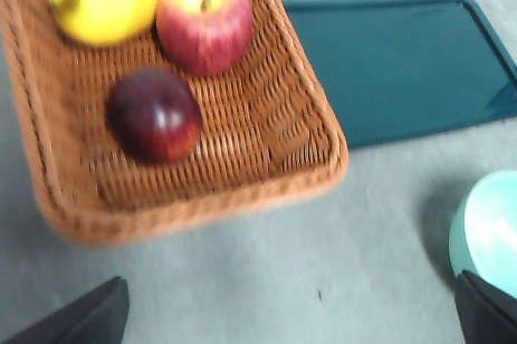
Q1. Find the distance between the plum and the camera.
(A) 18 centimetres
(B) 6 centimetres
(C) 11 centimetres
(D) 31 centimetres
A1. (D)

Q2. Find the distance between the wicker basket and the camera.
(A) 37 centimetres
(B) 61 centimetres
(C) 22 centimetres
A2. (A)

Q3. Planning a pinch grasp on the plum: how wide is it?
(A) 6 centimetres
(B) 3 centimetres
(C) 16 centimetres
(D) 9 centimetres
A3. (A)

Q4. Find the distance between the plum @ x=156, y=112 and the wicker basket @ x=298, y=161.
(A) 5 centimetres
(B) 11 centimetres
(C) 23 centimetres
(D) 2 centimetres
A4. (B)

